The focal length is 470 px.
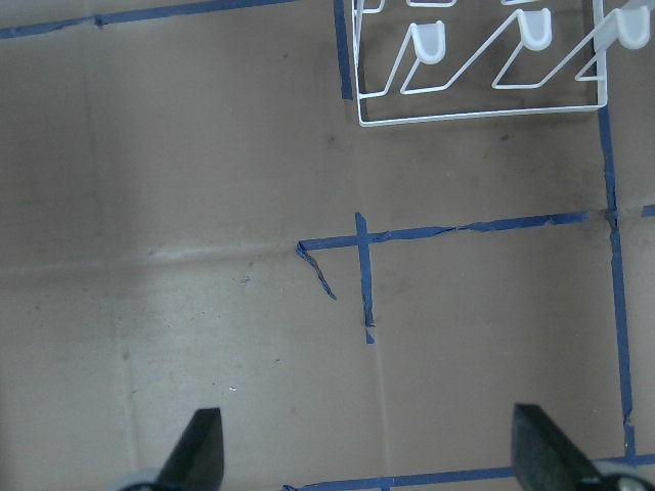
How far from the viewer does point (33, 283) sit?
0.469m

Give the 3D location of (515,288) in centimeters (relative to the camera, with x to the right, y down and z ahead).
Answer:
(17.5, 4.5, 45.5)

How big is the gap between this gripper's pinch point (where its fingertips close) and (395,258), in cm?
30.5

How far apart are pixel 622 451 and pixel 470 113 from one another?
360 millimetres

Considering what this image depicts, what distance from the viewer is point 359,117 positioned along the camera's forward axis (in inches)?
17.67

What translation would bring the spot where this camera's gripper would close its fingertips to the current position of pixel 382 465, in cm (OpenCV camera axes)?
(3.7, 16.0, 30.5)

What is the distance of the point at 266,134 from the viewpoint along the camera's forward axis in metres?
0.457

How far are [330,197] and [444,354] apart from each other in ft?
0.617

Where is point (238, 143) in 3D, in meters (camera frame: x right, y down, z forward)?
(-0.091, -0.096, 0.458)

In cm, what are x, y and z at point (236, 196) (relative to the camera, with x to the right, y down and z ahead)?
(-9.4, -4.4, 46.0)

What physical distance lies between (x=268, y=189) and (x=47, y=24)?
10.69 inches

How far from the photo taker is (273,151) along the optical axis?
45.8cm

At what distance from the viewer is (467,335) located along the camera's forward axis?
1.502 ft

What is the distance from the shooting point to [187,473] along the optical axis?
0.362 feet

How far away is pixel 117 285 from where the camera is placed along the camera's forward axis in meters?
0.466

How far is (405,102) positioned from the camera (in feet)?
1.482

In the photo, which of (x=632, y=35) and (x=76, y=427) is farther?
(x=76, y=427)

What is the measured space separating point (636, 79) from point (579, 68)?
0.055m

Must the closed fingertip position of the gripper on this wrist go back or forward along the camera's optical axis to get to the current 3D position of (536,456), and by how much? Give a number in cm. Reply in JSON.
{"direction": "back", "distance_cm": 3.1}

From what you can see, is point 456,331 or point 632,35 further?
point 456,331

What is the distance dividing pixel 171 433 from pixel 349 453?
0.584 ft

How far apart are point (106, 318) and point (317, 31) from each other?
0.348 metres

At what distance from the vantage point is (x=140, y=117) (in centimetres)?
46.0

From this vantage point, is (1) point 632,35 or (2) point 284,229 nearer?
(1) point 632,35

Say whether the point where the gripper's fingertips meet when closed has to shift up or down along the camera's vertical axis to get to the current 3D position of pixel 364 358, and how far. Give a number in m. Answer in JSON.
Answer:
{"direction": "down", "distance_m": 0.053}
